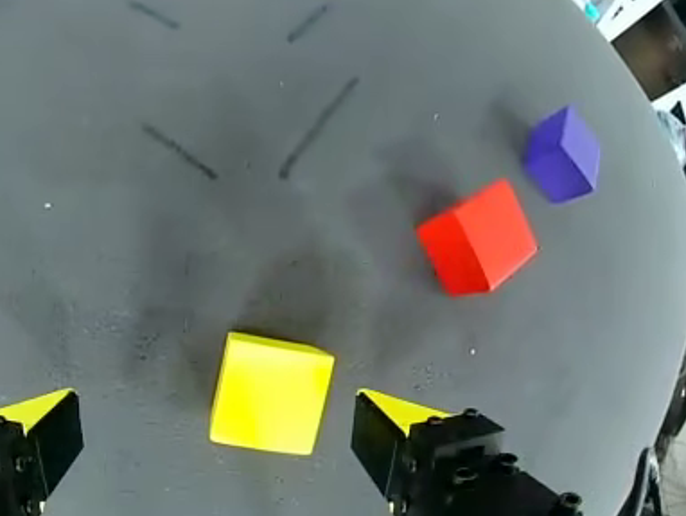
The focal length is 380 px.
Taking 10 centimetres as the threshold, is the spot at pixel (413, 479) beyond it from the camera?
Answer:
nope
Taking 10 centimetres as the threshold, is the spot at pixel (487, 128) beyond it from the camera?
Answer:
yep
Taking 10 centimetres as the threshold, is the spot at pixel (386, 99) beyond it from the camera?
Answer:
yep
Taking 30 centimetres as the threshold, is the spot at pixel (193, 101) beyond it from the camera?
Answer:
nope
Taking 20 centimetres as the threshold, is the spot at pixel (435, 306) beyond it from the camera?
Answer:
nope
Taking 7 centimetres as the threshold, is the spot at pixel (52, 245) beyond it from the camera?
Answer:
yep
